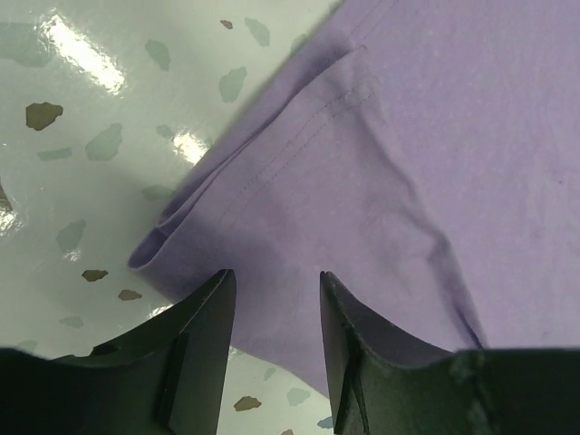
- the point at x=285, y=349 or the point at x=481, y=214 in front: the point at x=285, y=349
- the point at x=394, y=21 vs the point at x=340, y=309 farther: the point at x=394, y=21
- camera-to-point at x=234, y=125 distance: 16 cm
